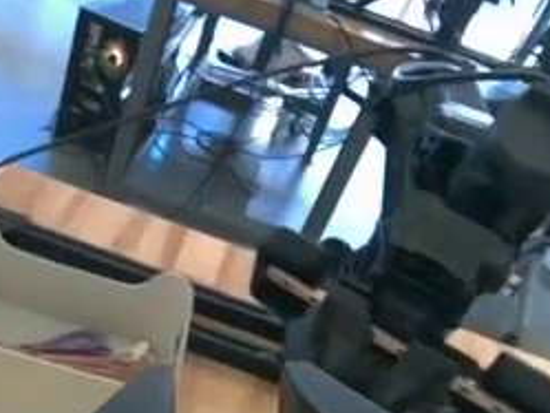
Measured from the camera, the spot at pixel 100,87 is 2275 mm away.
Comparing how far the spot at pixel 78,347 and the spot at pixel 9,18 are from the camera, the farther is the spot at pixel 9,18.
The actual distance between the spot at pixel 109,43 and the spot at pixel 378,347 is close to 1949 mm.
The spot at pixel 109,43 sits 2192 mm from the camera.
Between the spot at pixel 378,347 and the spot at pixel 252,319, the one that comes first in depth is the spot at pixel 378,347.
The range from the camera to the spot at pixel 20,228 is 631 mm.
